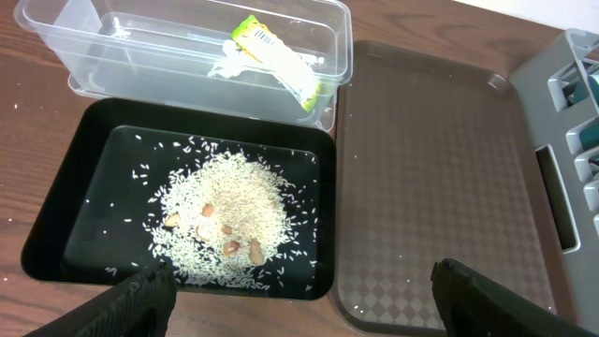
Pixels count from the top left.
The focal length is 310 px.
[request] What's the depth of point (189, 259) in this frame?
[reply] 30.6 cm
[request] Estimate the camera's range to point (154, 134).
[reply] 35.6 cm
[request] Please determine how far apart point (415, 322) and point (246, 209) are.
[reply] 21.7 cm
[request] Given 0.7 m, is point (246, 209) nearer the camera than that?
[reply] Yes
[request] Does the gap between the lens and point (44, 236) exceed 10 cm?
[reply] Yes
